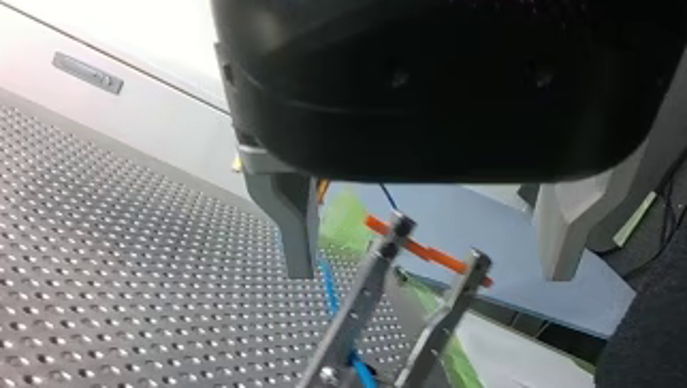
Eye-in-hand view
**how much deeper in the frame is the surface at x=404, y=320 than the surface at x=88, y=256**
20.4 centimeters

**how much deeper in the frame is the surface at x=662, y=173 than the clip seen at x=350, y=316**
108.8 centimeters

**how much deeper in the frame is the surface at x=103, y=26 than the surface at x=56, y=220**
71.2 centimeters

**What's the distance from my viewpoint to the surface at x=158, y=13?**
122.0 centimeters

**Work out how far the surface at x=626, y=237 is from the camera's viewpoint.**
128.1 centimeters

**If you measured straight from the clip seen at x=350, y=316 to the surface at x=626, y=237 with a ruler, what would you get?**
124.7 centimeters

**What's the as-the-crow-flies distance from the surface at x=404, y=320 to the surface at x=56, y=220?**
34.0 centimeters

